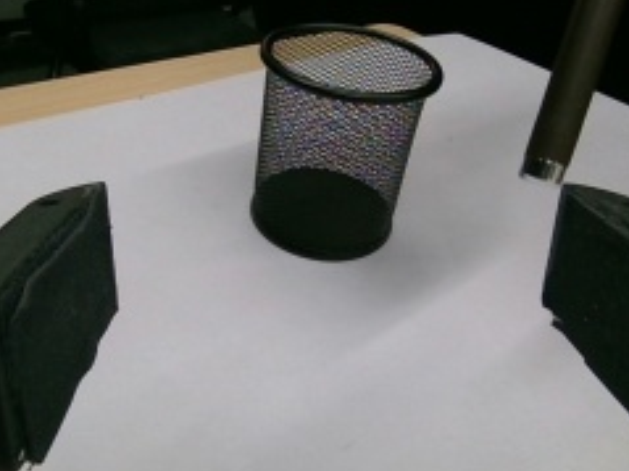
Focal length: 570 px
Question: How wide is the cup where the fingers would close on it? I need it in meters. Number only.
Answer: 0.073

Question: wondering how long the cup is
I need it in meters. Number only.
Answer: 0.123

Question: What's the z-distance of the cup from the camera? I need it in meters. Number only.
Answer: 0.257

